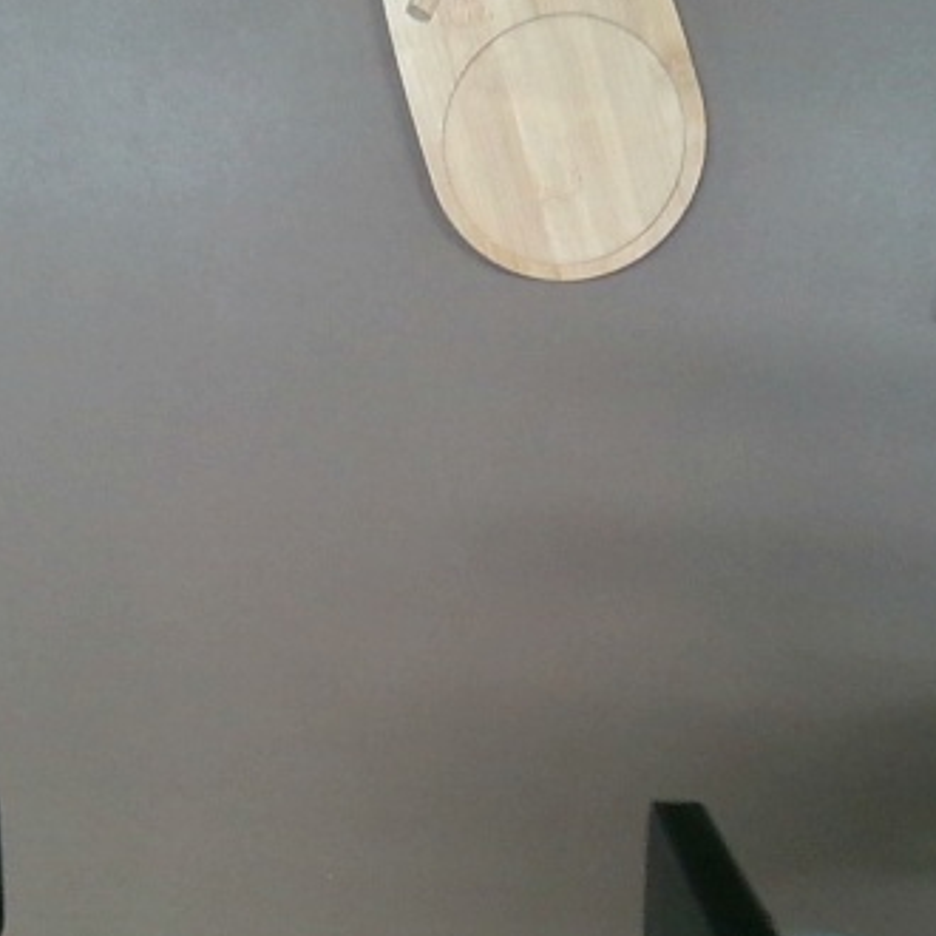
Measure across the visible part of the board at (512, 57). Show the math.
Real span ≈ 13.5 cm
Opposite edges: (406, 88), (676, 11)
Span in the image = sqrt((676 - 406)^2 + (88 - 11)^2) = 281 px
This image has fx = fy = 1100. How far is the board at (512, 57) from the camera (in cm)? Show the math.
Distance from the camera = focal length * real span / span in the image = 1100 * 13.5 / 281 = 52.8 cm
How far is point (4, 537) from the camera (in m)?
0.59
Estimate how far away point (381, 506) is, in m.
0.59
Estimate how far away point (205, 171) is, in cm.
55.4
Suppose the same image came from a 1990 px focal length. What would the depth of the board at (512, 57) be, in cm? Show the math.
Distance from the camera = focal length * real span / span in the image = 1990 * 13.5 / 281 = 95.6 cm
